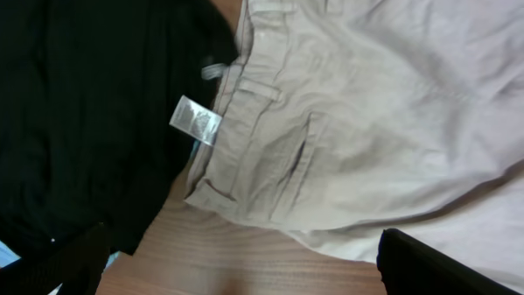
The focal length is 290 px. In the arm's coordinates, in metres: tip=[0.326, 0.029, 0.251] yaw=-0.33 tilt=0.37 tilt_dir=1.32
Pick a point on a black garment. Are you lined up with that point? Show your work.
Black garment: pixel (89, 51)
Where the gripper would land: (251, 147)
Offset right in the image ~ -0.185 m
Offset up in the image ~ 0.111 m
Image right, in the arm's axes = (cos(yaw), sin(yaw)) = (cos(-0.33), sin(-0.33)) = (0.946, -0.324)
Image up, in the arm's axes = (-sin(yaw), cos(yaw)) = (0.324, 0.946)
Move = offset right * image right + offset up * image up = -0.185 * (0.946, -0.324) + 0.111 * (0.324, 0.946) = (-0.139, 0.165) m
Target = tip + move = (0.326, 0.029) + (-0.139, 0.165) = (0.187, 0.194) m
Length of the move = sqrt((-0.139)**2 + 0.165**2) = 0.216 m
Lined up (within 0.02 m)? 0.216 >= 0.02, so no
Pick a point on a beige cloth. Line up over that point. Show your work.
Beige cloth: pixel (371, 99)
Where the gripper would land: (251, 147)
Offset right in the image ~ 0.145 m
Offset up in the image ~ 0.060 m
Image right, in the arm's axes = (cos(yaw), sin(yaw)) = (cos(-0.33), sin(-0.33)) = (0.946, -0.324)
Image up, in the arm's axes = (-sin(yaw), cos(yaw)) = (0.324, 0.946)
Move = offset right * image right + offset up * image up = 0.145 * (0.946, -0.324) + 0.060 * (0.324, 0.946) = (0.157, 0.010) m
Target = tip + move = (0.326, 0.029) + (0.157, 0.010) = (0.483, 0.039) m
Length of the move = sqrt(0.157**2 + 0.010**2) = 0.157 m
Lined up before moving (within 0.02 m)? 0.157 >= 0.02, so no
